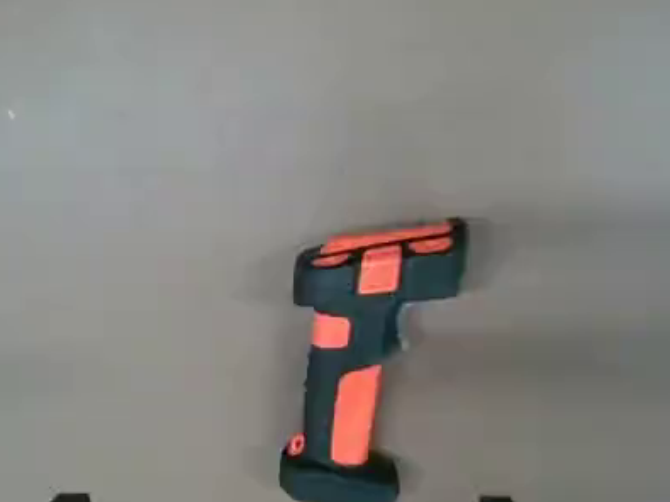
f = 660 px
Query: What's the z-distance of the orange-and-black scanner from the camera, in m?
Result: approx. 0.388 m
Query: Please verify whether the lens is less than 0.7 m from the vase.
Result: This photo doesn't show any vase.
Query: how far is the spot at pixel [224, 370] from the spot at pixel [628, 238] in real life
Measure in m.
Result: approx. 0.268 m
